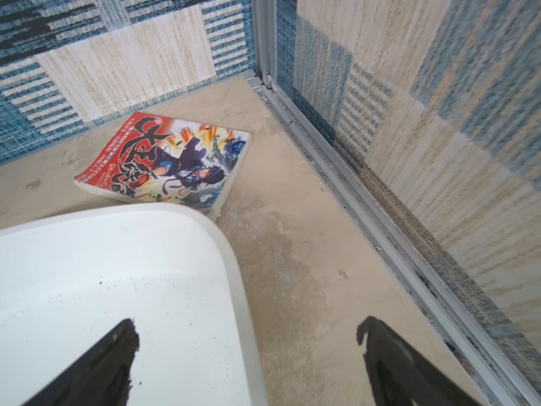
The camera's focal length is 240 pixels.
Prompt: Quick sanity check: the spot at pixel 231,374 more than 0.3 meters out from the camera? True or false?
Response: false

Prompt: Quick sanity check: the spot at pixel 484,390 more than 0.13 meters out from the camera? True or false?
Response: true

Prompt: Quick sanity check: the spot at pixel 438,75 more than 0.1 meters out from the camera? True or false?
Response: true

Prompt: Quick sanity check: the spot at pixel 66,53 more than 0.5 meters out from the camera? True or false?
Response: false

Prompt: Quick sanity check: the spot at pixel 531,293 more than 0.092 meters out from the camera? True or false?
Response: true

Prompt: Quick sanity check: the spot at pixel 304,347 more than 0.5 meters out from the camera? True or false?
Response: false

